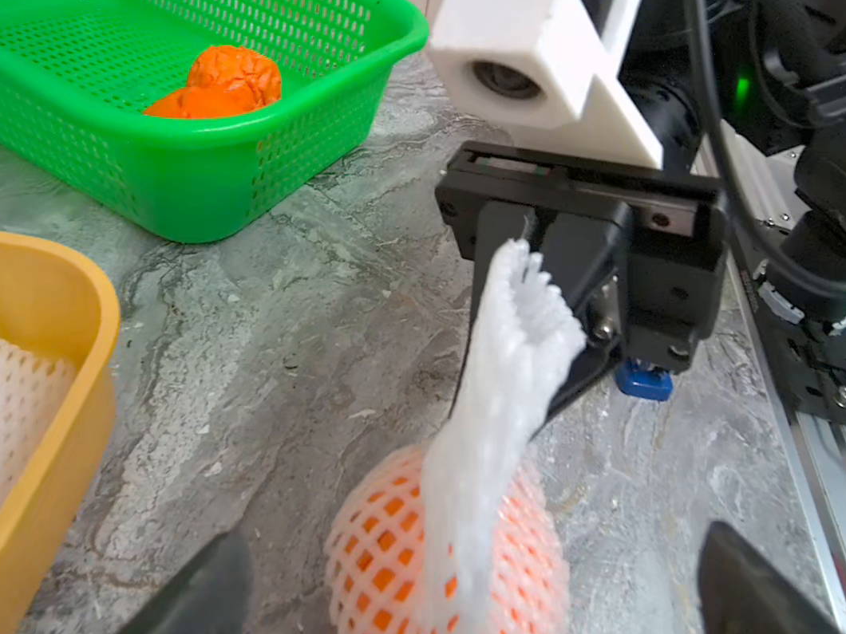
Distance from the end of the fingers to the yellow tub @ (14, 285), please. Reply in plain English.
The yellow tub @ (14, 285) is 0.219 metres away.
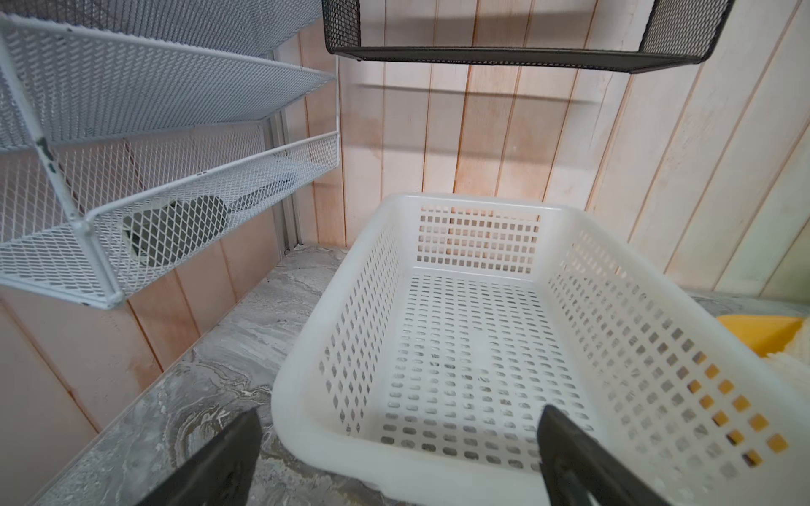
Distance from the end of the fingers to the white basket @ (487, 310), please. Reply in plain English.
The white basket @ (487, 310) is 0.279 metres away.
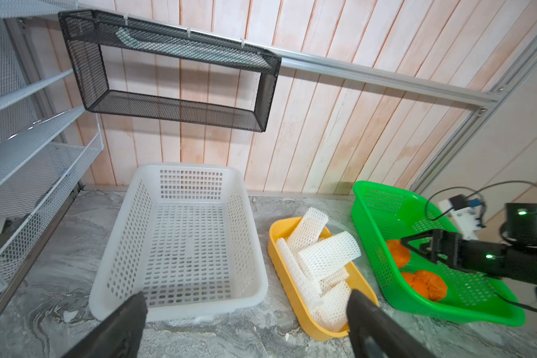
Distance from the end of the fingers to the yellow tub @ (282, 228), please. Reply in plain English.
The yellow tub @ (282, 228) is 0.434 metres away.
